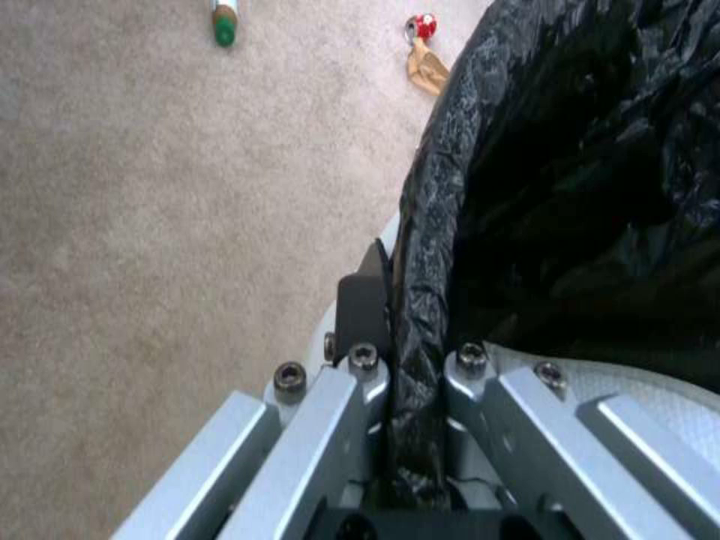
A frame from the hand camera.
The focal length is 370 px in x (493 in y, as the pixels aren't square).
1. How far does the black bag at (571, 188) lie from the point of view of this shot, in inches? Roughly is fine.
Its depth is about 7 inches.
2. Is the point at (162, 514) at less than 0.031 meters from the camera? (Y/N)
N.
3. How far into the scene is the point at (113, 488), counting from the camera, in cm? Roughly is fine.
38 centimeters.
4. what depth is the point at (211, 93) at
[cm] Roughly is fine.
Depth: 69 centimeters.
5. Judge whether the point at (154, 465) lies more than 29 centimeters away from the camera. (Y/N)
Y.
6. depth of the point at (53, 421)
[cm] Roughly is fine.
It's roughly 38 centimeters from the lens.
